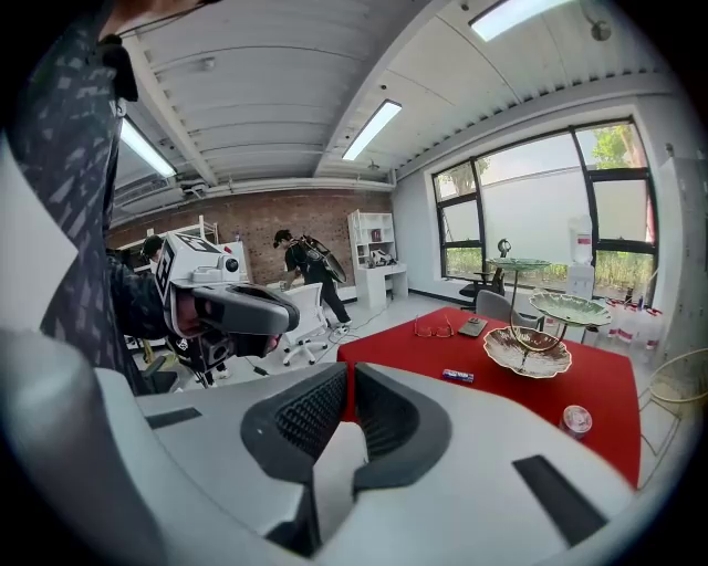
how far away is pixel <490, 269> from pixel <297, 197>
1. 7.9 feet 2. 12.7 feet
2. 12.7 feet
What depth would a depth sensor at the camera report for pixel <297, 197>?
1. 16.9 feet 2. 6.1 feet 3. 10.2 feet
3. 10.2 feet
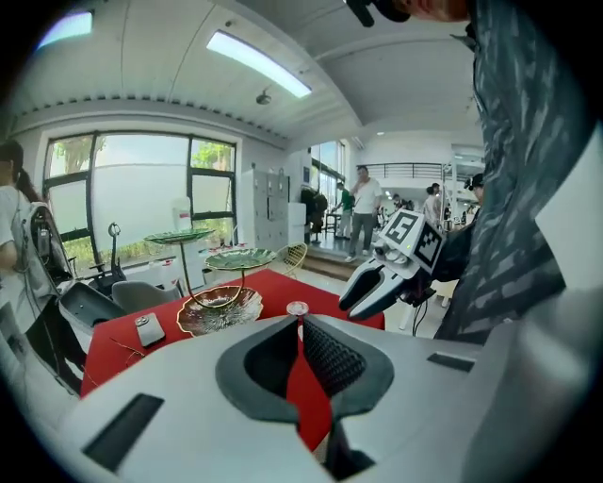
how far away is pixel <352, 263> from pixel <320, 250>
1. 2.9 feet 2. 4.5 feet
1. 2.9 feet
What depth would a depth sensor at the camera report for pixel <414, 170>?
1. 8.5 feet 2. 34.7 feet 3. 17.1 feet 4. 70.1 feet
3. 17.1 feet
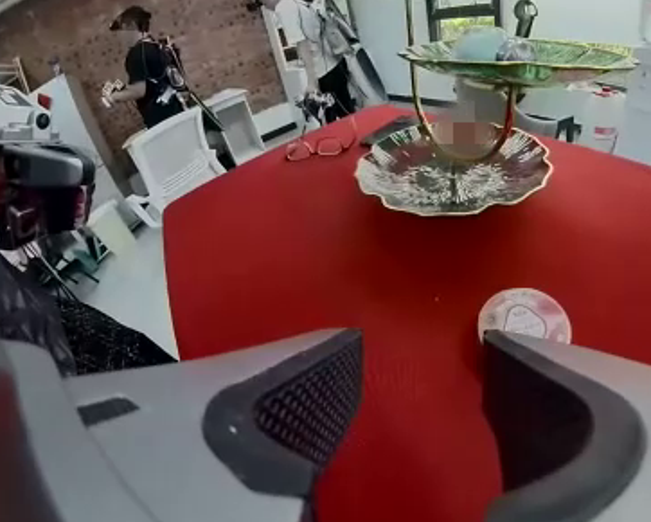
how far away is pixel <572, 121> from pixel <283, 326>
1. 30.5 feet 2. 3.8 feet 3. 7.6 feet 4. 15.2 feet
2. 3.8 feet
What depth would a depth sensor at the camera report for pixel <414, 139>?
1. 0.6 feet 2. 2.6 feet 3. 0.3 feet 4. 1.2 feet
4. 1.2 feet
